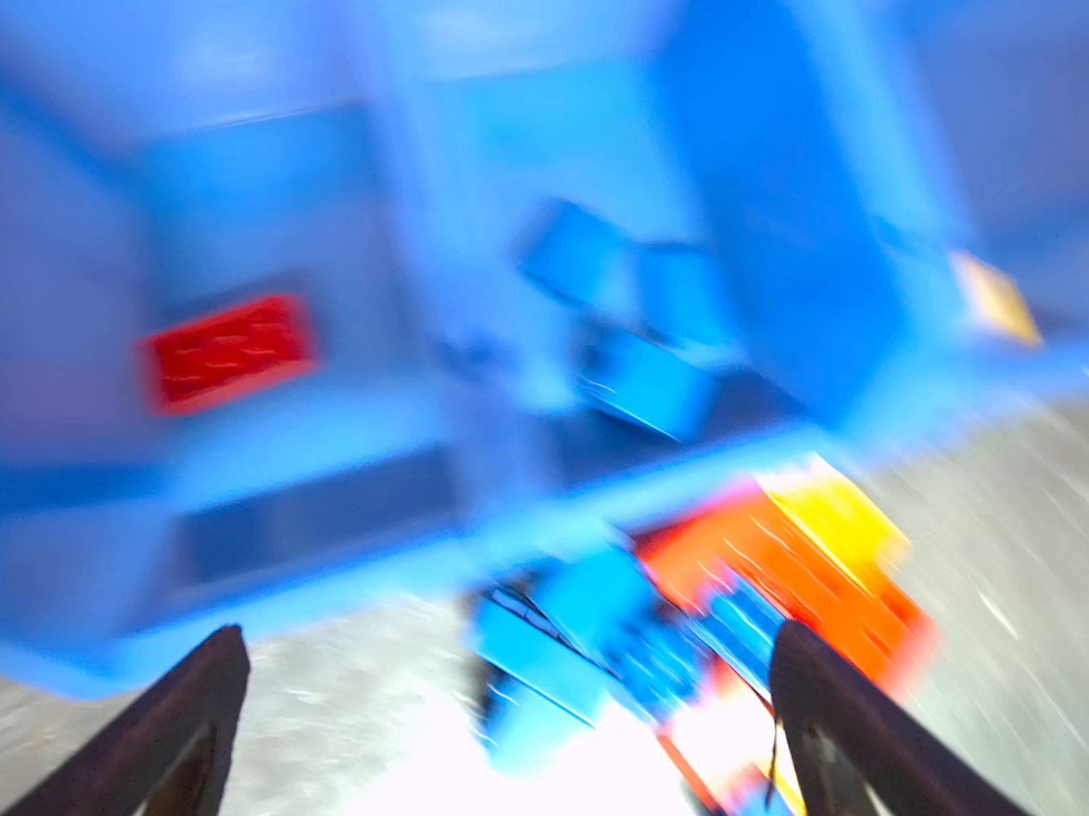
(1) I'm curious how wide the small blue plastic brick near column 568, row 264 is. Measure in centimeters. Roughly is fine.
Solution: roughly 4 centimeters
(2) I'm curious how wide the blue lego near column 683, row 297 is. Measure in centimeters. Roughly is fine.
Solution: roughly 4 centimeters
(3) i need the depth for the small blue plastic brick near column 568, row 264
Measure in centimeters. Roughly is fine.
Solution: roughly 26 centimeters
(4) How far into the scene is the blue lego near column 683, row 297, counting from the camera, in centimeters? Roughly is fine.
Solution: roughly 27 centimeters
